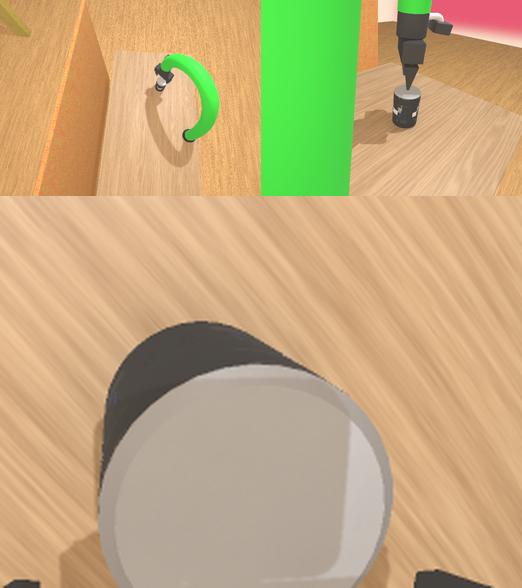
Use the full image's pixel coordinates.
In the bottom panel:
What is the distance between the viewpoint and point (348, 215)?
259 mm

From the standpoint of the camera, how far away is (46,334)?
243mm

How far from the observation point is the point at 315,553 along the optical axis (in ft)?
0.53

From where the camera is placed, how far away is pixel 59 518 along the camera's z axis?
0.26m

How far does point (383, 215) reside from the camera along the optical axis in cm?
26.2

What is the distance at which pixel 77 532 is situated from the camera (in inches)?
10.28
